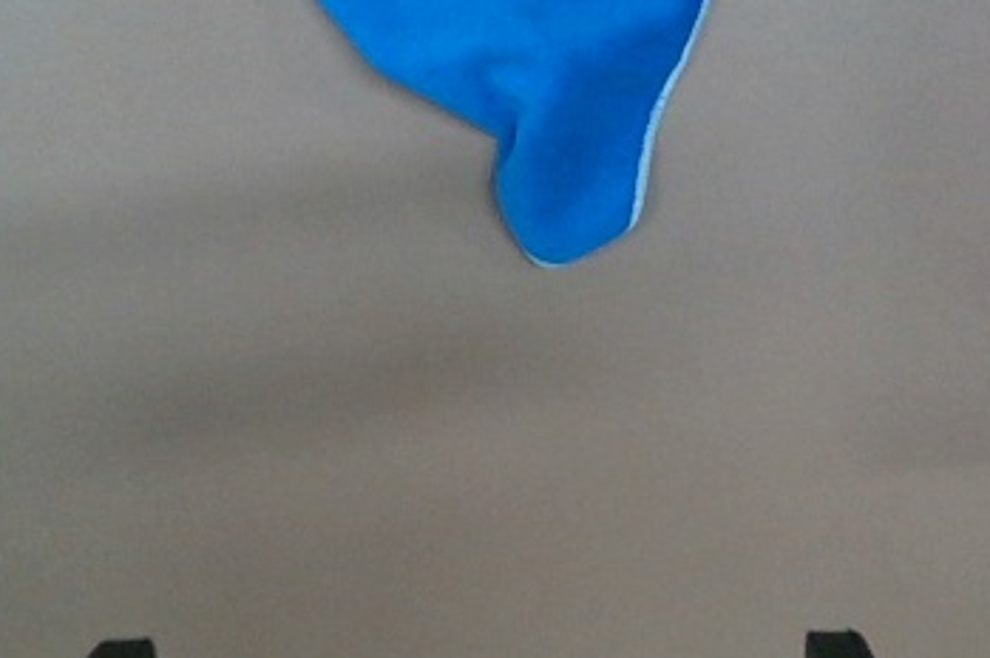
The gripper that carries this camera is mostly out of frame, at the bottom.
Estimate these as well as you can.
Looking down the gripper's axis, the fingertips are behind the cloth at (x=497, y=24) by 16.7 inches.
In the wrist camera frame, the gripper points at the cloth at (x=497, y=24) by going up.
